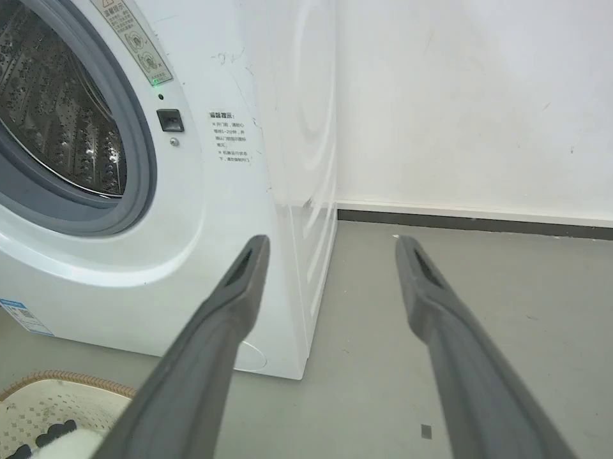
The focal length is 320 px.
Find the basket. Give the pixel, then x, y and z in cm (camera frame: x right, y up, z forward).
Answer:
[46, 398], at (-39.7, -25.8, 48.6)

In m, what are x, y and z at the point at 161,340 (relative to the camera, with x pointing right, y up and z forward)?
(-0.257, -0.196, 0.568)

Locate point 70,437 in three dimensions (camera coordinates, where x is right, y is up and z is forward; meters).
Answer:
(-0.329, -0.290, 0.441)

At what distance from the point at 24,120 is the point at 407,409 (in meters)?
0.80

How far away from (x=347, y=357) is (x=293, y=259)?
0.988ft

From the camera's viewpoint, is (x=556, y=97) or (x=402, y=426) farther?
(x=556, y=97)

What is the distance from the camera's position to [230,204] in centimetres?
33.7

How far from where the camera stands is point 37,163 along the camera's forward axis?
51.7 centimetres

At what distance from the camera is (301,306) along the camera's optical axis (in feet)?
1.63

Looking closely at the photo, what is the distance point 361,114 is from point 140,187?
55.1cm

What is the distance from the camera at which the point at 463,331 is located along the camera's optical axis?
71 millimetres

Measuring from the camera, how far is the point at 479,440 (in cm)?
5.3

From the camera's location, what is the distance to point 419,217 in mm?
880

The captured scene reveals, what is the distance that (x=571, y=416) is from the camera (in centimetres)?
48.8

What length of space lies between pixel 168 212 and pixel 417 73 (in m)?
0.60

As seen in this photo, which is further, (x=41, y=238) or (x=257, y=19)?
(x=41, y=238)

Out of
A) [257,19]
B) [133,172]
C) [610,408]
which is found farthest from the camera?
[610,408]

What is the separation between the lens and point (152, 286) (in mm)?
461
